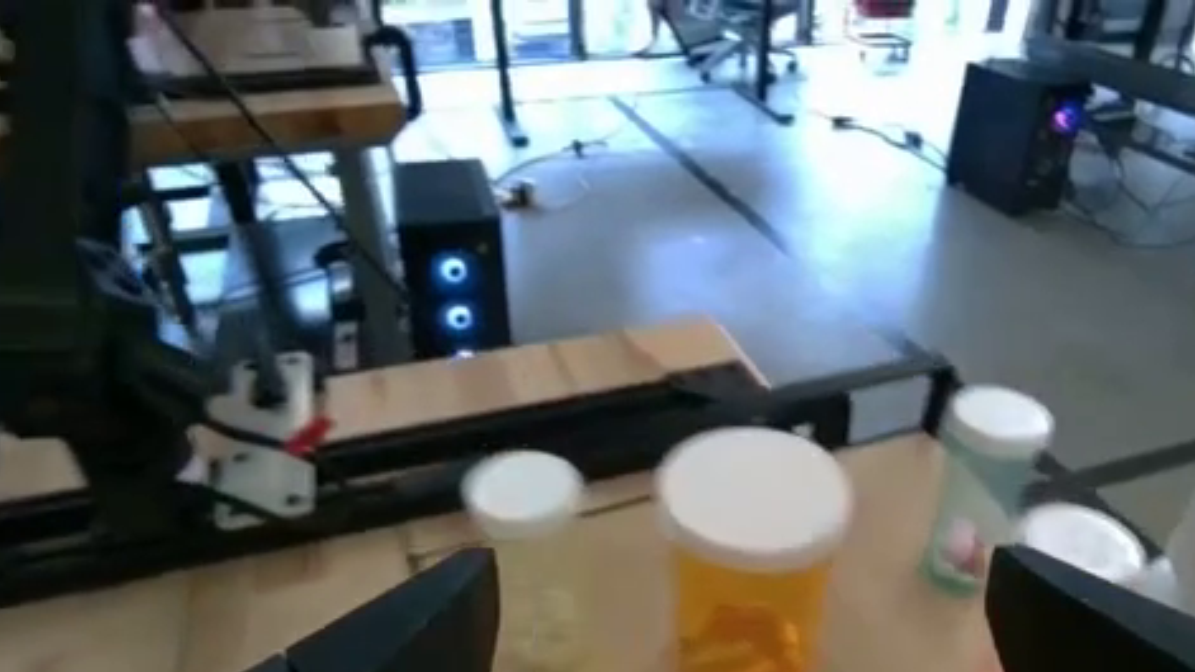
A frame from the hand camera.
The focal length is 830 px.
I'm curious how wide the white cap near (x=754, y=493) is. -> 1.7 inches
